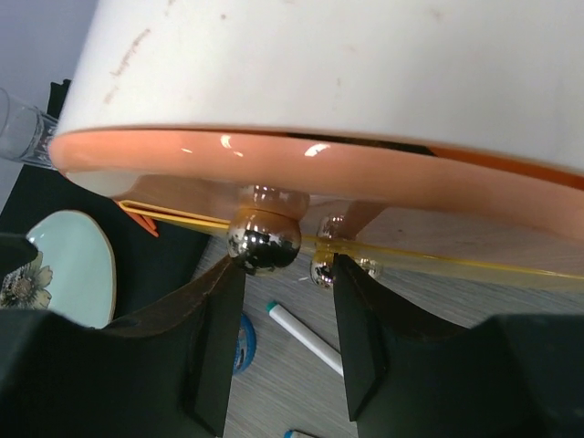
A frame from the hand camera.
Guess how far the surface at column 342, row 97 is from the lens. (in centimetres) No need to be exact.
Roughly 6 centimetres from the viewpoint.

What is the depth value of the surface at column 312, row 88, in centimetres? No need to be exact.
Depth: 6 centimetres.

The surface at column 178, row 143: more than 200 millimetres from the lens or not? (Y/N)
N.

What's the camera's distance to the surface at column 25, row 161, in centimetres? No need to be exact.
About 44 centimetres.

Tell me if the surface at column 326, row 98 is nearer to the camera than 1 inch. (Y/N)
N.

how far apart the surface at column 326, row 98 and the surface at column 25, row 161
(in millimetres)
Looks like 513 millimetres.

